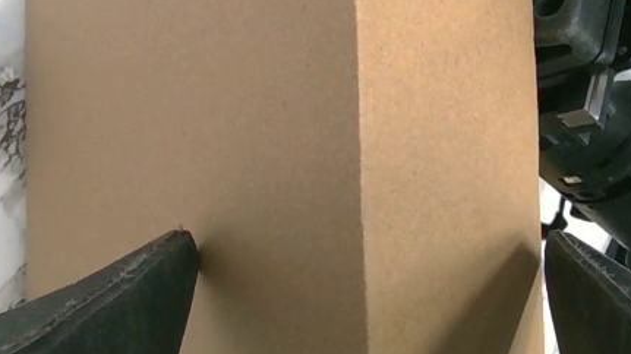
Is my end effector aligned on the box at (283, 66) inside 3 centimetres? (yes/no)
No.
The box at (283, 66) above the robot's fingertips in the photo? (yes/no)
Yes.
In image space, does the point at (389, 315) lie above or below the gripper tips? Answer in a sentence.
In the frame, the point at (389, 315) is below the gripper tips.
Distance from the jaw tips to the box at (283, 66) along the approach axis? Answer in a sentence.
The approach depth from the fingertips to the box at (283, 66) is about 1.2 centimetres.
